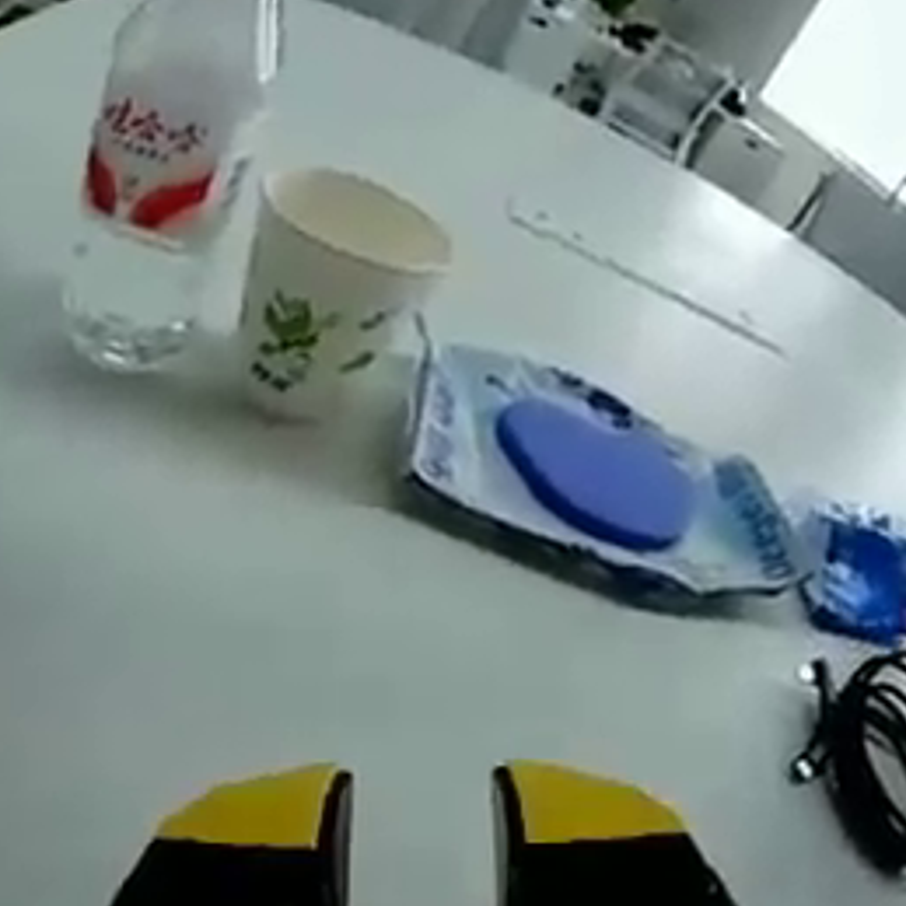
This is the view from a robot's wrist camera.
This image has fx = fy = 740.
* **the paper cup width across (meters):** 0.059
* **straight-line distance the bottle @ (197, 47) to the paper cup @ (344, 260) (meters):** 0.083
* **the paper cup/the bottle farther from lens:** paper cup
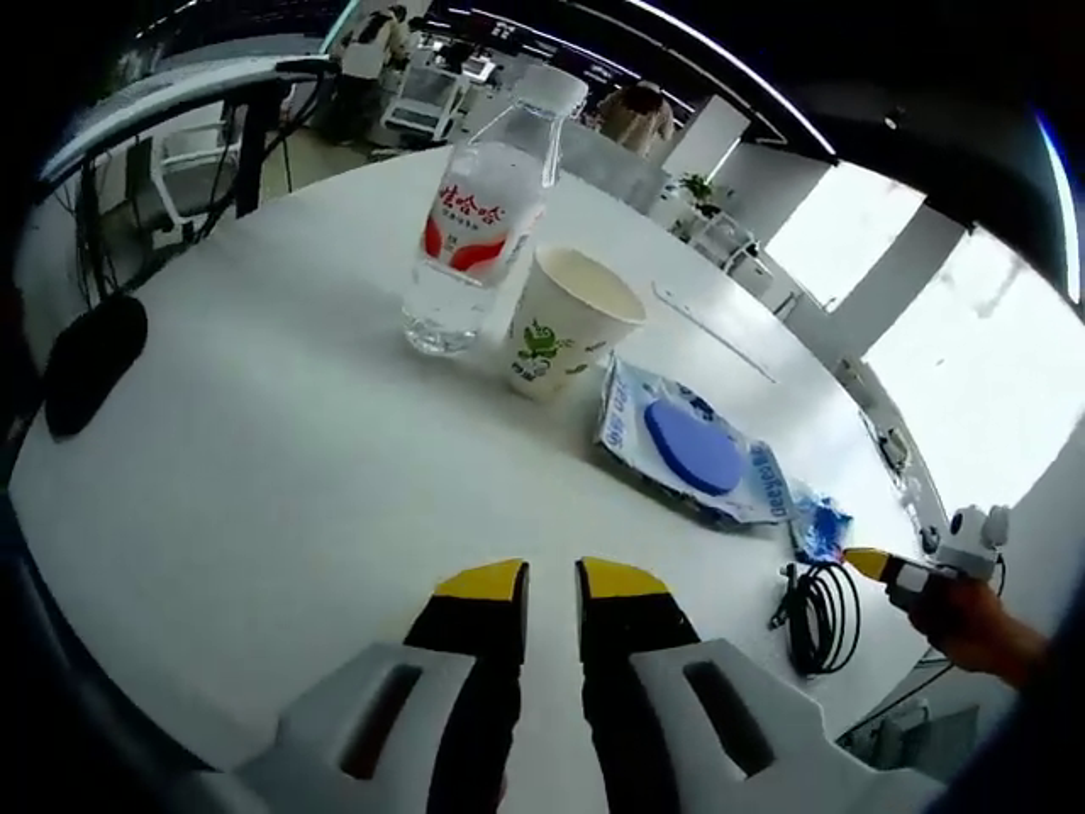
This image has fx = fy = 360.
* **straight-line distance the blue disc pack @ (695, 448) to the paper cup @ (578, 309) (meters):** 0.160
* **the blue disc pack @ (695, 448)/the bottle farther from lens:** blue disc pack
